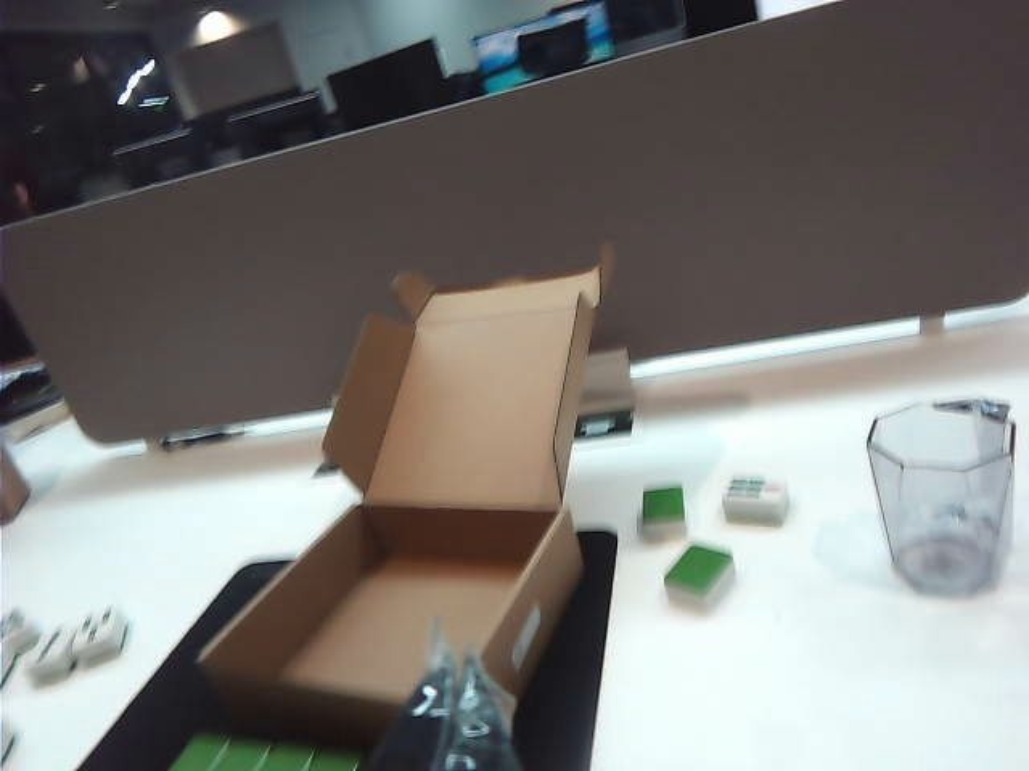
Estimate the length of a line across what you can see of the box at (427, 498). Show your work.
Real size ≈ 23.2 cm
Edge pixels: (323, 447), (580, 574)
Apparent size = sqrt((580 - 323)^2 + (574 - 447)^2) = 287 px
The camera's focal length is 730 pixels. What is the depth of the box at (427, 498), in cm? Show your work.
Distance = focal length * real size / apparent size = 730 * 23.2 / 287 = 59.0 cm
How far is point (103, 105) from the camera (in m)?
3.806
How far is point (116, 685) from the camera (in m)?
0.584
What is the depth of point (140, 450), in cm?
106.2
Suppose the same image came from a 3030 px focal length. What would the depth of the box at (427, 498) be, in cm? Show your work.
Distance = focal length * real size / apparent size = 3030 * 23.2 / 287 = 244.9 cm
